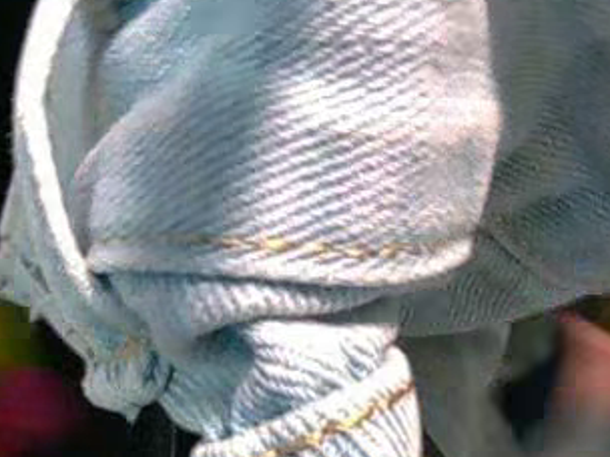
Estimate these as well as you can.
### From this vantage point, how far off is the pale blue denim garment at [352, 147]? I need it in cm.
About 6.2 centimetres.

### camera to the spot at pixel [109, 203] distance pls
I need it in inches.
About 2.7 inches.

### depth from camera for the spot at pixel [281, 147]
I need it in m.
About 0.062 metres.

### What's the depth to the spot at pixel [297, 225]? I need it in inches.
About 2.5 inches.

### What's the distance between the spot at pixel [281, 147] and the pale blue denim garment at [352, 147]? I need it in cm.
About 0.5 centimetres.

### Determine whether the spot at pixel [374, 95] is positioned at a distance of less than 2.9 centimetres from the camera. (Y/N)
N.

